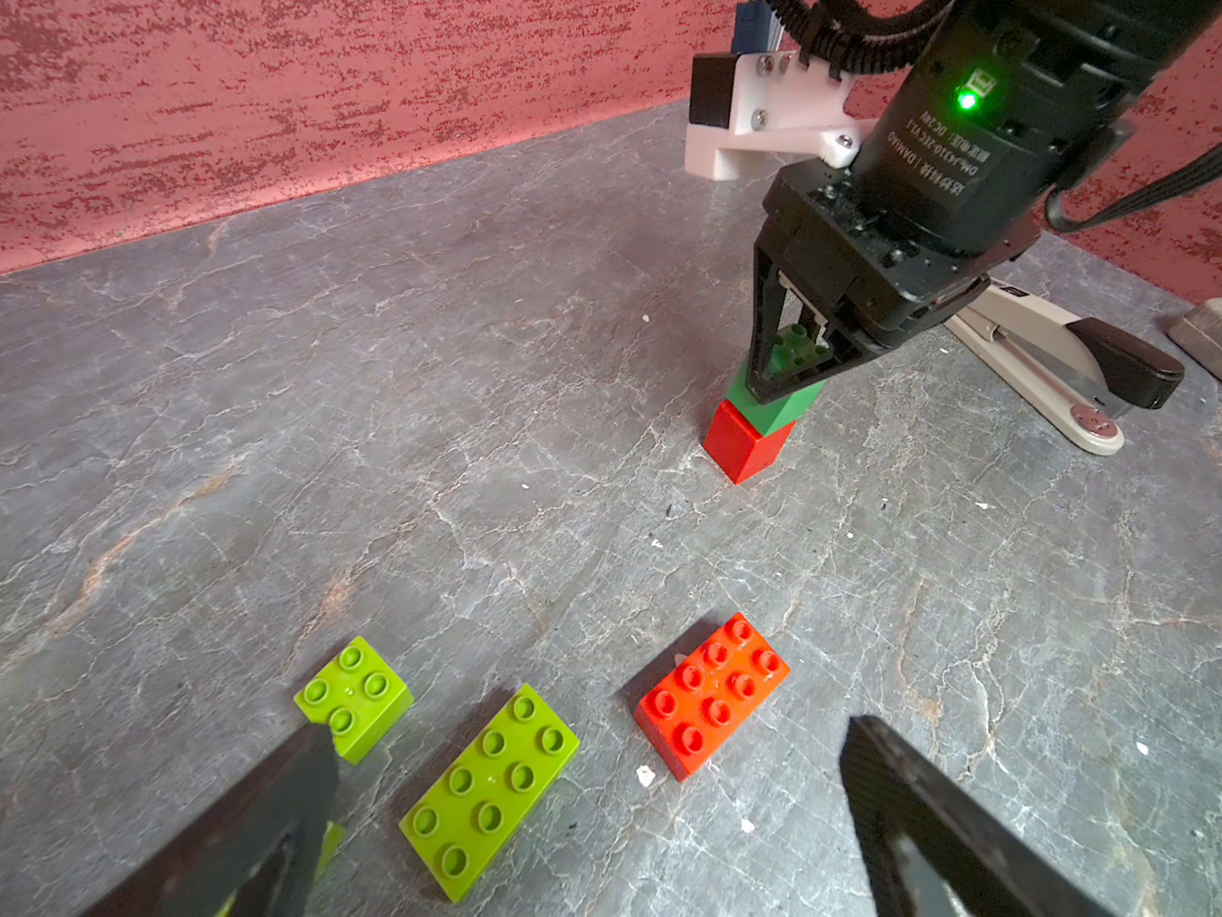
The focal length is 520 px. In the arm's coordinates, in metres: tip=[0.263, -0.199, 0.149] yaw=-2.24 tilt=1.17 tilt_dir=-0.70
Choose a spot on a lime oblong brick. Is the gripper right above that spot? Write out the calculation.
Lime oblong brick: at (489, 791)
Spot straight below the gripper: (561, 837)
Error right in the picture ~ -0.028 m
Error up in the picture ~ 0.011 m
Picture right, in the arm's axes = (cos(yaw), sin(yaw)) = (cos(-2.24), sin(-2.24)) = (-0.620, -0.784)
Picture up, in the arm's axes = (-sin(yaw), cos(yaw)) = (0.784, -0.620)
Move = error right * picture right + error up * picture up = -0.028 * (-0.620, -0.784) + 0.011 * (0.784, -0.620) = (0.026, 0.015) m
Target = tip + move = (0.263, -0.199) + (0.026, 0.015) = (0.289, -0.184) m
Length of the move = sqrt(0.026**2 + 0.015**2) = 0.030 m
Lined up (within 0.02 m)? 0.030 >= 0.02, so no
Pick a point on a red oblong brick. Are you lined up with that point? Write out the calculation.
Red oblong brick: at (712, 695)
Spot straight below the gripper: (561, 837)
Error right in the picture ~ 0.062 m
Error up in the picture ~ 0.045 m
Picture right, in the arm's axes = (cos(yaw), sin(yaw)) = (cos(-2.24), sin(-2.24)) = (-0.620, -0.784)
Picture up, in the arm's axes = (-sin(yaw), cos(yaw)) = (0.784, -0.620)
Move = error right * picture right + error up * picture up = 0.062 * (-0.620, -0.784) + 0.045 * (0.784, -0.620) = (-0.003, -0.077) m
Target = tip + move = (0.263, -0.199) + (-0.003, -0.077) = (0.260, -0.276) m
Length of the move = sqrt((-0.003)**2 + (-0.077)**2) = 0.077 m
Lined up (within 0.02 m)? 0.077 >= 0.02, so no
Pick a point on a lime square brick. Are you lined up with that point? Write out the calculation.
Lime square brick: at (350, 695)
Spot straight below the gripper: (561, 837)
Error right in the picture ~ -0.087 m
Error up in the picture ~ 0.041 m
Picture right, in the arm's axes = (cos(yaw), sin(yaw)) = (cos(-2.24), sin(-2.24)) = (-0.620, -0.784)
Picture up, in the arm's axes = (-sin(yaw), cos(yaw)) = (0.784, -0.620)
Move = error right * picture right + error up * picture up = -0.087 * (-0.620, -0.784) + 0.041 * (0.784, -0.620) = (0.086, 0.043) m
Target = tip + move = (0.263, -0.199) + (0.086, 0.043) = (0.349, -0.156) m
Length of the move = sqrt(0.086**2 + 0.043**2) = 0.096 m
Lined up (within 0.02 m)? 0.096 >= 0.02, so no
